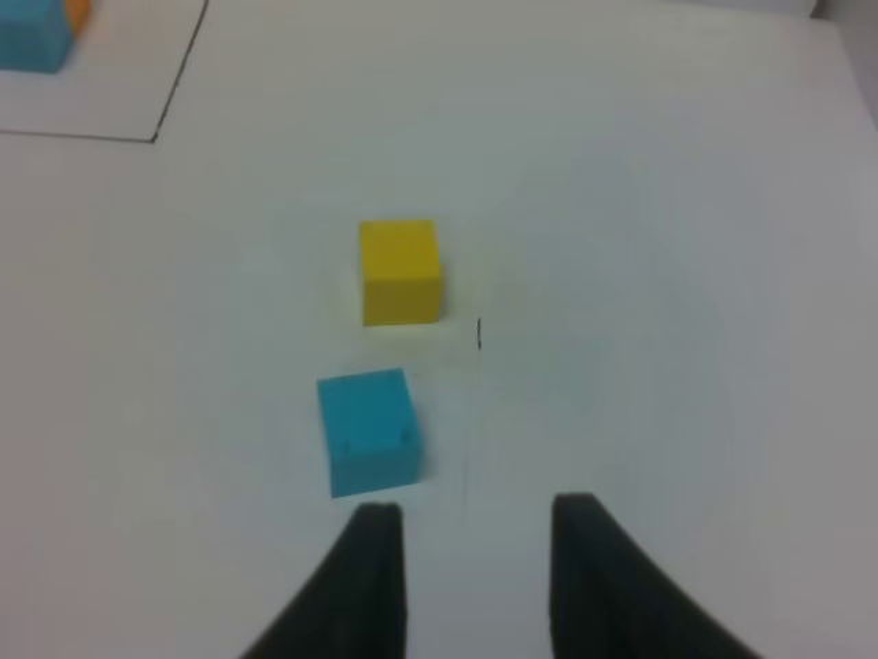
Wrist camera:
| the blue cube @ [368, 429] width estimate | 41 mm |
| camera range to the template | 538 mm |
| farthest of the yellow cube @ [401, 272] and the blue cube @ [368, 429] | The yellow cube |
